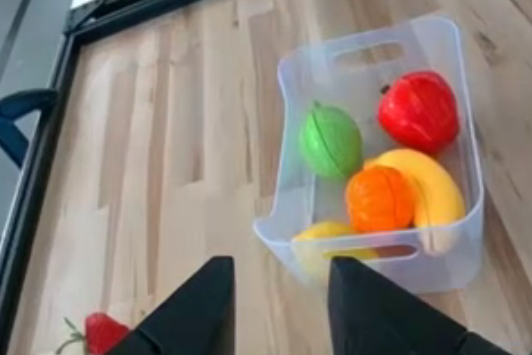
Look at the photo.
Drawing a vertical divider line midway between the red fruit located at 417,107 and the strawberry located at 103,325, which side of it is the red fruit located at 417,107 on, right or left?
right
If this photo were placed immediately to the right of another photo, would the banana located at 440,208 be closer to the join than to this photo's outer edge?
no
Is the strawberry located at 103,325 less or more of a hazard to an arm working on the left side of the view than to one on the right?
more
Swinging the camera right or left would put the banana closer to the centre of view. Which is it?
right
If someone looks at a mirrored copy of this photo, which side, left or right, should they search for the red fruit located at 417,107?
left
